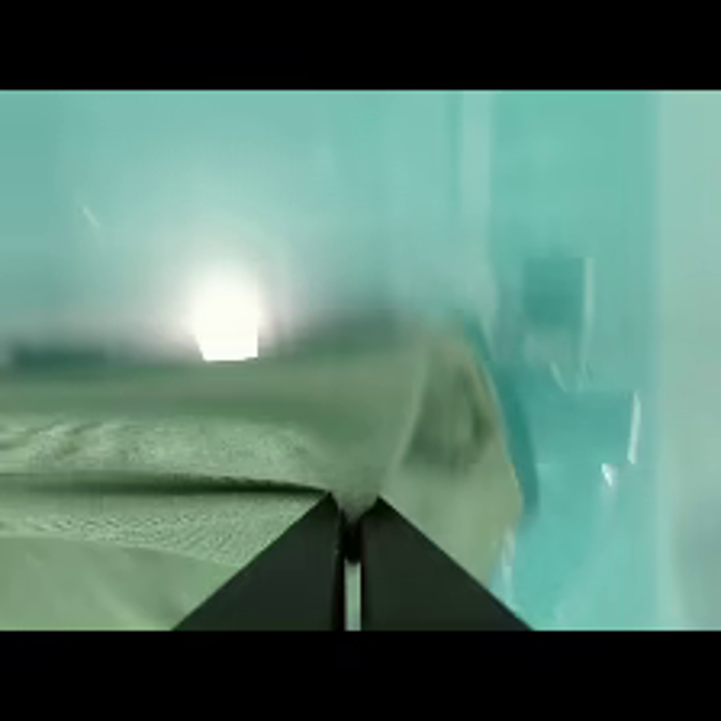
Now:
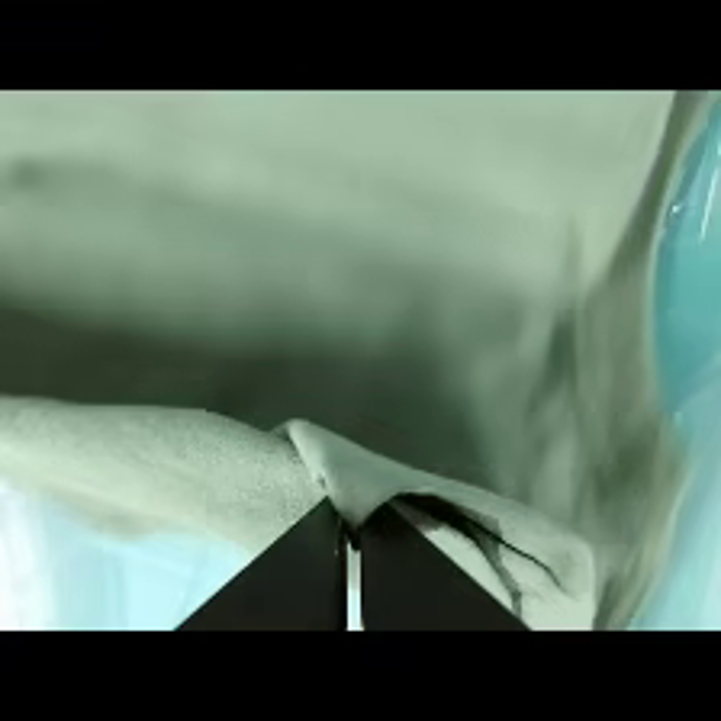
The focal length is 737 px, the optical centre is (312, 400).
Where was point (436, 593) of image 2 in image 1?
on the gripper
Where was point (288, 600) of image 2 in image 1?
on the gripper
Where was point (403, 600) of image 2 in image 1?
on the gripper
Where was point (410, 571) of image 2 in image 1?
on the gripper
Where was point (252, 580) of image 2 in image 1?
on the gripper
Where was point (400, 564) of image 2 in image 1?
on the gripper
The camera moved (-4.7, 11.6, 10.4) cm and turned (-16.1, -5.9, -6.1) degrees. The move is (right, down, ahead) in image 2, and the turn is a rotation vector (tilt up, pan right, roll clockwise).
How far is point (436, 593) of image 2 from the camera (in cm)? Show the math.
Same point in image 1: it moves with the camera, so can't triangulate
Estimated depth ≈ 11.4 cm
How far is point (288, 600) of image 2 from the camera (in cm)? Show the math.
Same point in image 1: it moves with the camera, so can't triangulate
Estimated depth ≈ 11.2 cm
